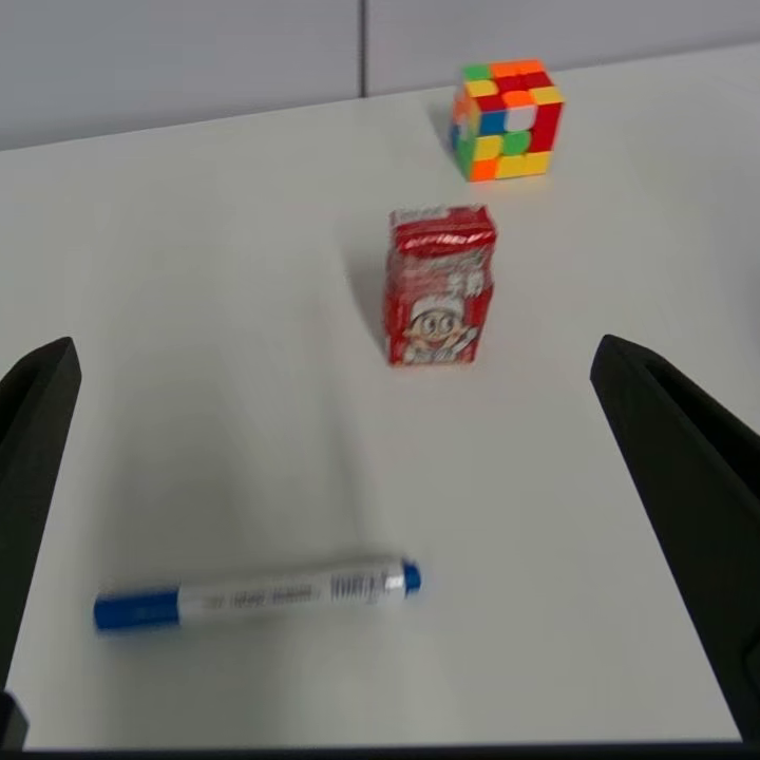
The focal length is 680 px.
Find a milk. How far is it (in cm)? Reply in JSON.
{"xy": [438, 285], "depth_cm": 33.6}
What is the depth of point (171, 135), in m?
0.541
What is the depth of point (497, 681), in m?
0.280
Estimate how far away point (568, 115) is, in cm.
51.7
